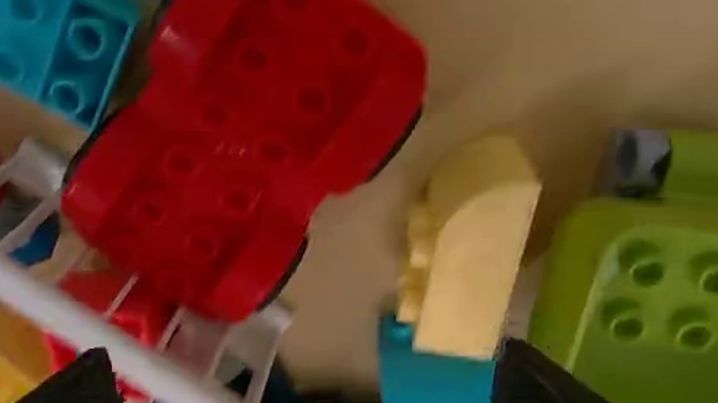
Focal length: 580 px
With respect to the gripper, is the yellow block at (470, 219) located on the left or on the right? right
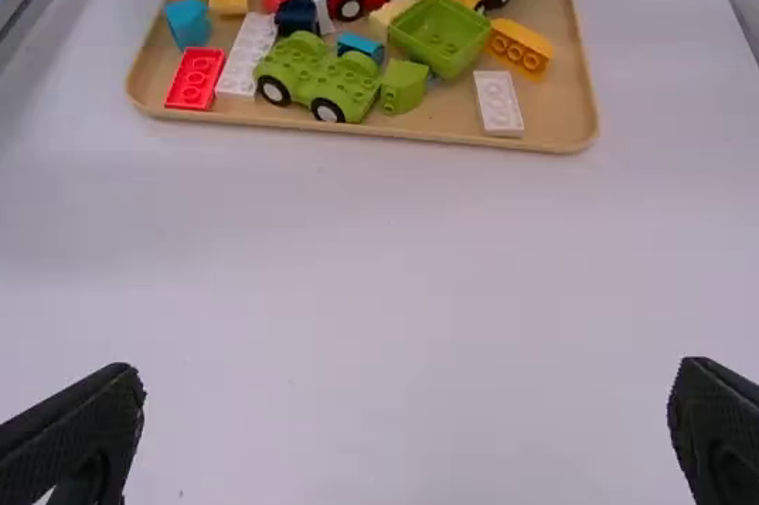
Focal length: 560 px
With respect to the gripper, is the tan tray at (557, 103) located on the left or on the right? right
